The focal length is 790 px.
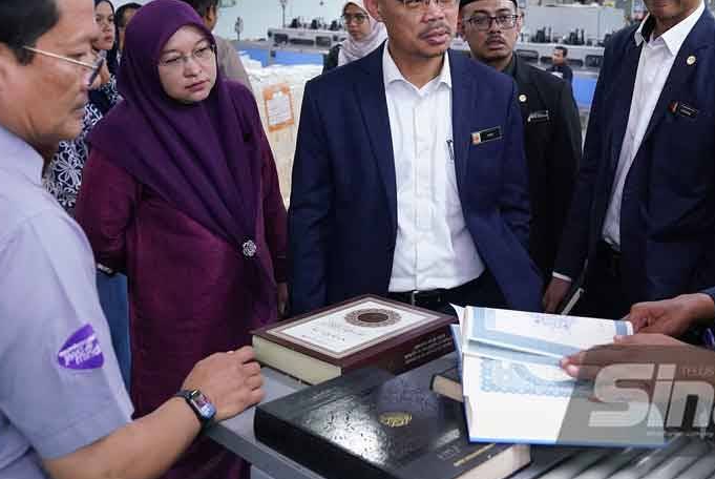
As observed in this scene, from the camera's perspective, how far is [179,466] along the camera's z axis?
2181mm

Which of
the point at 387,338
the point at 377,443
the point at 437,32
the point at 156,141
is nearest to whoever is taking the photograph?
the point at 377,443

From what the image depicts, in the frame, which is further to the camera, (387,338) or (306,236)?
(306,236)

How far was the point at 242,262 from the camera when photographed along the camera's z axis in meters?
2.17

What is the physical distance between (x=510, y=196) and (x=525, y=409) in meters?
1.06

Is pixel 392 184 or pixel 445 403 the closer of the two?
pixel 445 403

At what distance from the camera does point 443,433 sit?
35.8 inches

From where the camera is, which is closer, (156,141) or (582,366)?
(582,366)

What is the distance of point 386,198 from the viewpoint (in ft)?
5.93

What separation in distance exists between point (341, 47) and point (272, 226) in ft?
8.57

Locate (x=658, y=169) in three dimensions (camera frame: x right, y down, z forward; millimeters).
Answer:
(720, -166, 1826)

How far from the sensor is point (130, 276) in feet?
7.25

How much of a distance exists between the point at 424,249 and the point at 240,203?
61 centimetres

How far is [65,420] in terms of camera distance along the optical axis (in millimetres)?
976

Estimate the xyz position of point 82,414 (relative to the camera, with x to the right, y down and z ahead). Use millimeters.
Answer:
(-329, 209, 983)

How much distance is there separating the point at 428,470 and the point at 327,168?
114 cm

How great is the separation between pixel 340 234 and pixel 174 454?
87 centimetres

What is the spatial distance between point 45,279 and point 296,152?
1056mm

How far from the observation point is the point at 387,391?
1.02 meters

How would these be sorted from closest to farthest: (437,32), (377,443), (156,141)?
(377,443), (437,32), (156,141)

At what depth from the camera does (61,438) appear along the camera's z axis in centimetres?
98

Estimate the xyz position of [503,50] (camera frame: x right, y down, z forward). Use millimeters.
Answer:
(491, -635, 2592)

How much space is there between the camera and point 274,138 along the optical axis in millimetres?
4049
